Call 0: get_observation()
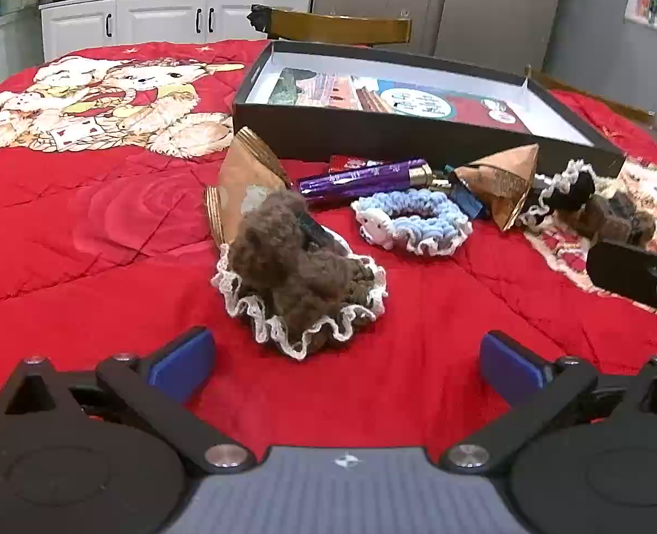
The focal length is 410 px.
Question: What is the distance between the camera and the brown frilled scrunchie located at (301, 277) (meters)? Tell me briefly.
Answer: It's about 0.147 m away.

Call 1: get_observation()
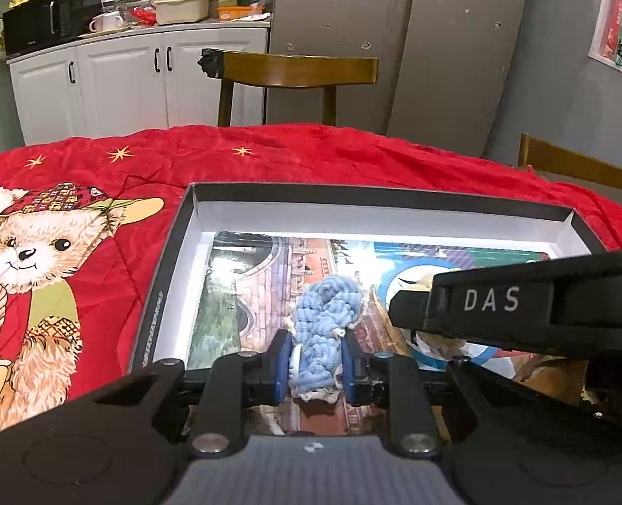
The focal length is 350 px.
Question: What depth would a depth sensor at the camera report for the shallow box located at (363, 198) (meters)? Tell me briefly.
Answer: I'd say 0.241 m.

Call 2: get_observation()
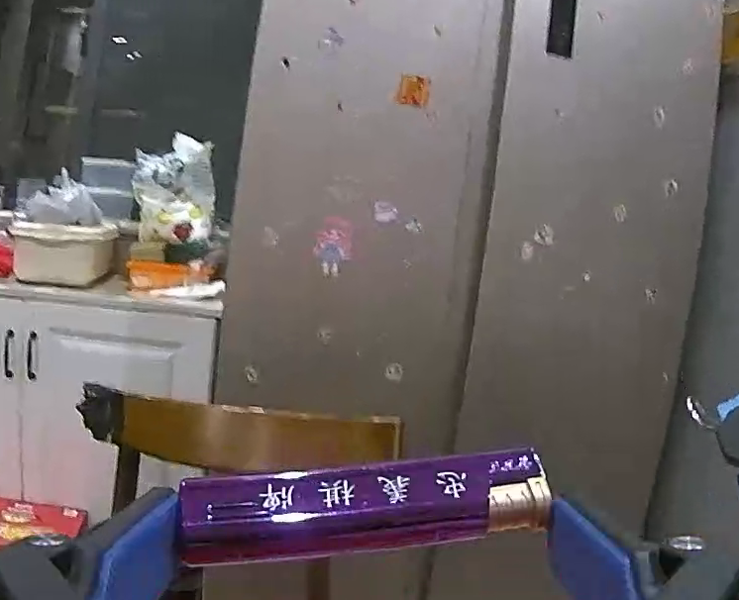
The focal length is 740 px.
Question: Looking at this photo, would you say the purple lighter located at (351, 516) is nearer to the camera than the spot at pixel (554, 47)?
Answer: Yep

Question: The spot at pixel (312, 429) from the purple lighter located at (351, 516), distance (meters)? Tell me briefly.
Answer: ~0.889 m

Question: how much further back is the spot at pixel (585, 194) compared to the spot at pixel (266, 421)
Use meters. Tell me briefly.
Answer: The spot at pixel (585, 194) is farther by 0.351 m.

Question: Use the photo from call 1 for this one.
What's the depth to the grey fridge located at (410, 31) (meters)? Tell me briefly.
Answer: 1.023 m, roughly.

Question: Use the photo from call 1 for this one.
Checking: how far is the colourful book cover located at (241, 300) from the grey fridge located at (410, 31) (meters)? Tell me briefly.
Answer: Close to 1.211 m.

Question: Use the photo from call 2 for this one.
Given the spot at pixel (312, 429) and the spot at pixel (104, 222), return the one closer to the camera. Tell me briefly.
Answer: That's the spot at pixel (312, 429).

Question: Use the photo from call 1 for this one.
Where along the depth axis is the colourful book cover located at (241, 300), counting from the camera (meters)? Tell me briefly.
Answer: I'd say 0.198 m.

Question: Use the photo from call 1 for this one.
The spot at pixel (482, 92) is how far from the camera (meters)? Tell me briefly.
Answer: It's 1.180 m away.

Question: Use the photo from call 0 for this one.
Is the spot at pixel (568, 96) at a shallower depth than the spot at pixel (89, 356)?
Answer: Nope

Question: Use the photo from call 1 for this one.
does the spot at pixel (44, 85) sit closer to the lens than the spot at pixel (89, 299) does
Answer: Nope

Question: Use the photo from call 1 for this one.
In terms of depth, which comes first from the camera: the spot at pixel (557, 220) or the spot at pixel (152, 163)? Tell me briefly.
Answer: The spot at pixel (557, 220) is the nearer one.

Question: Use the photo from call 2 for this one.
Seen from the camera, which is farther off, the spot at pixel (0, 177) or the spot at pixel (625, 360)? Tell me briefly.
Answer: It would be the spot at pixel (0, 177).

